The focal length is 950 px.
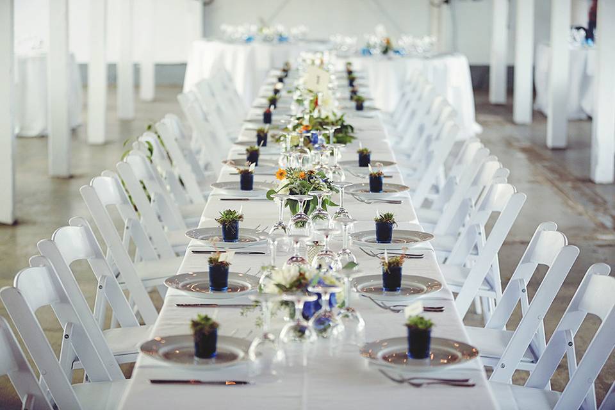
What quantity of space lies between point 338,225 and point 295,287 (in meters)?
1.51

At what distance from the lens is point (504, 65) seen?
16719 millimetres

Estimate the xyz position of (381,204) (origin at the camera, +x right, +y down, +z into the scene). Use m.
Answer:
(0.37, 0.00, 4.73)

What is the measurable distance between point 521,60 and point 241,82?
13.8 feet

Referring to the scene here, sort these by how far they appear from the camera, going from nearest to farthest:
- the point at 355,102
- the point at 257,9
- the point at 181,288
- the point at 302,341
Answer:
the point at 302,341, the point at 181,288, the point at 355,102, the point at 257,9

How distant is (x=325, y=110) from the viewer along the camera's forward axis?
688 cm

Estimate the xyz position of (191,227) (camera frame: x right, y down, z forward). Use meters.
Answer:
(-0.70, 0.14, 5.72)

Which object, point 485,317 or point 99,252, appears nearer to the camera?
point 99,252

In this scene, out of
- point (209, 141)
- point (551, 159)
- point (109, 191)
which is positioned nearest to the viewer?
point (109, 191)

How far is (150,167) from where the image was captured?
5.38m

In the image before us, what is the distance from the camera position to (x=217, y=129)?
834 centimetres

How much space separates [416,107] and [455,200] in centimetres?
406

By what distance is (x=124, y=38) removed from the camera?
14.7 m

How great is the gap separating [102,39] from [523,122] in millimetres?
6647

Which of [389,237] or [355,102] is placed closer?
[389,237]

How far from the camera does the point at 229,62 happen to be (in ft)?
46.3

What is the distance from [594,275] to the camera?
308 cm

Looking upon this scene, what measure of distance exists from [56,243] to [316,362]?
1318 millimetres

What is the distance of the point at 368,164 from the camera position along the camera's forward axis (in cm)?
533

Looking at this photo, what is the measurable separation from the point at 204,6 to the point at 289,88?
407 inches

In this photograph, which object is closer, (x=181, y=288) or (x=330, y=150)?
(x=181, y=288)

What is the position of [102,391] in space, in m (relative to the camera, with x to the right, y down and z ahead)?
(-0.69, 0.63, 3.20)

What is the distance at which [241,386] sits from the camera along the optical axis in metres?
2.36
